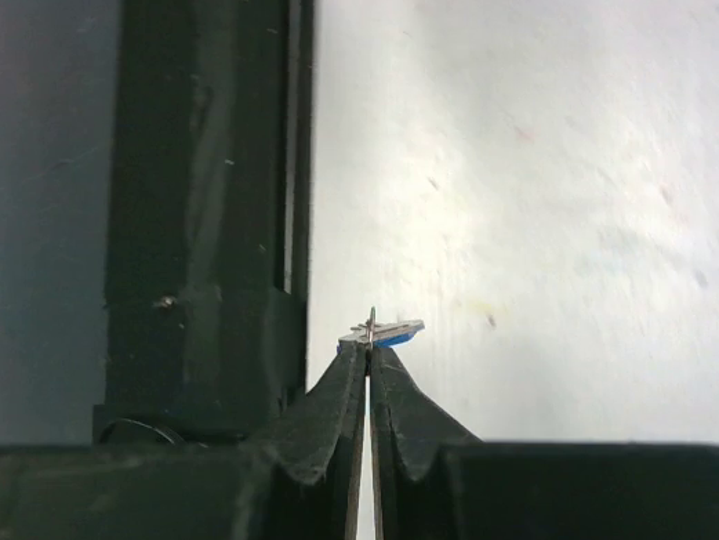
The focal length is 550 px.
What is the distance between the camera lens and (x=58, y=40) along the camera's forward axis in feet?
1.41

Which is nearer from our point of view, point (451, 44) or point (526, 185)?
point (526, 185)

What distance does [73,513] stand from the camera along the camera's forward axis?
0.101 ft

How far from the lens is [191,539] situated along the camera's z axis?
0.03m

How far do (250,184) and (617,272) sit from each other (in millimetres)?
222

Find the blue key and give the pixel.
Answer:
(392, 329)

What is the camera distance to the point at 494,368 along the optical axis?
28.0 centimetres

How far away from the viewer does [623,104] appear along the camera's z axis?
0.27 meters

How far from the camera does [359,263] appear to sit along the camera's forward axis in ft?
1.04

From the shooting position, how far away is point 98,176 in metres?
0.40

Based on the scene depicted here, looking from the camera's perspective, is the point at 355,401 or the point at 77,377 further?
the point at 77,377

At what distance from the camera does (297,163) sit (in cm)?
34.1

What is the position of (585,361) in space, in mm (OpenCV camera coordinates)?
(113, 45, 265)

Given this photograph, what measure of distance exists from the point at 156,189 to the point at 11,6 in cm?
22.7

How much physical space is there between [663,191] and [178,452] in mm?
283

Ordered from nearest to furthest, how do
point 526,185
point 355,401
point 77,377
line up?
point 355,401
point 526,185
point 77,377

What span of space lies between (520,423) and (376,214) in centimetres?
13.9

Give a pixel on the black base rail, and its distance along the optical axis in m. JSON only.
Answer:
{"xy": [202, 169], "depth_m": 0.364}

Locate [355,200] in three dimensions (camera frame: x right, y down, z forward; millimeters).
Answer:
(-2, -40, 321)
